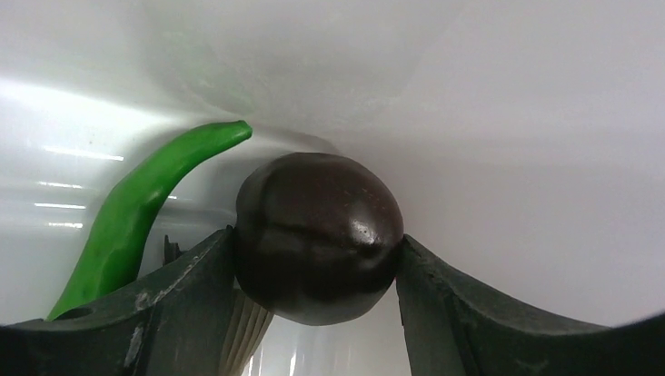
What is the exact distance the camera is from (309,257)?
0.389 ft

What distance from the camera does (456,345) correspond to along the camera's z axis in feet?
0.267

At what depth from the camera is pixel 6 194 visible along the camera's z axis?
0.105 metres

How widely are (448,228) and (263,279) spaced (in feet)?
0.221

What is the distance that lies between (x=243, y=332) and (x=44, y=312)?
0.201 ft

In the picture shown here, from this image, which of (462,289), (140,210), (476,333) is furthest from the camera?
(140,210)

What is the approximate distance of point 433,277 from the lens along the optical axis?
0.101 metres

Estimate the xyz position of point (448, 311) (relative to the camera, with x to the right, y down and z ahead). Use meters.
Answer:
(0.025, 0.027, 0.087)

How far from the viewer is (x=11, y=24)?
96 millimetres

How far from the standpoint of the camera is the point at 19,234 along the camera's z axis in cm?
10.7

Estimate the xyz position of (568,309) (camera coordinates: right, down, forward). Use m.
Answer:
(0.072, 0.037, 0.121)

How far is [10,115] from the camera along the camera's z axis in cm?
10.4

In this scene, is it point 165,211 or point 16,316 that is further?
point 165,211

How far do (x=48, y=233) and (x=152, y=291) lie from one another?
0.049 metres

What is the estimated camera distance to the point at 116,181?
122mm

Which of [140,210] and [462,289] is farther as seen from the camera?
[140,210]

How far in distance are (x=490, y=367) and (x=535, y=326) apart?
0.034 ft

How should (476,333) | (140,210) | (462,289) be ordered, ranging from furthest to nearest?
(140,210), (462,289), (476,333)

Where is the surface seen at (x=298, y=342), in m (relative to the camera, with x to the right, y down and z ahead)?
(-0.016, 0.070, 0.176)

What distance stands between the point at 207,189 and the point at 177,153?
0.084 ft

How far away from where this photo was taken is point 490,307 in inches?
3.16

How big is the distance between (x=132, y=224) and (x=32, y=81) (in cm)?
4.8

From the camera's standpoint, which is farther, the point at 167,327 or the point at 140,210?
the point at 140,210
